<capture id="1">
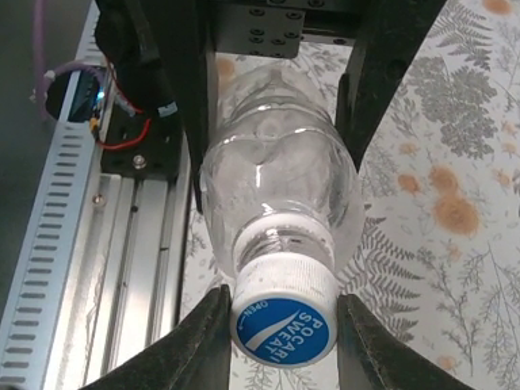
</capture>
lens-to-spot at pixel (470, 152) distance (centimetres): 56
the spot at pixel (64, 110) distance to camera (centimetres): 54
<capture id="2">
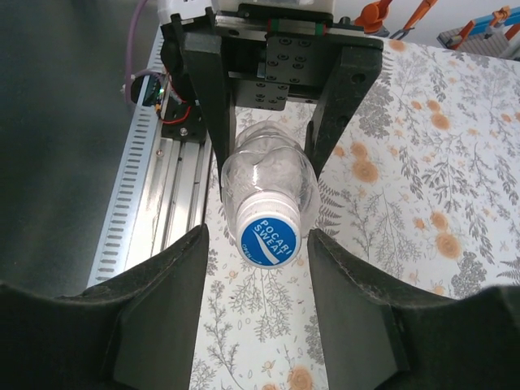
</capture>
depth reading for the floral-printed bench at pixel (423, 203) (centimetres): 53
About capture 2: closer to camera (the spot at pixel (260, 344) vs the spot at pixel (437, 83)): spot at pixel (260, 344)
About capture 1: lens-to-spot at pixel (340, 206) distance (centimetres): 18
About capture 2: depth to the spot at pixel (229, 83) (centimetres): 20
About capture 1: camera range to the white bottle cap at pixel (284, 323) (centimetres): 13
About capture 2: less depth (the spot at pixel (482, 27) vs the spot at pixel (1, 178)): spot at pixel (1, 178)
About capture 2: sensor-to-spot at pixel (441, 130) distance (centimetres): 61
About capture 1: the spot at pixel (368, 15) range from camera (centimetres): 20
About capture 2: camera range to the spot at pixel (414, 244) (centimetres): 49
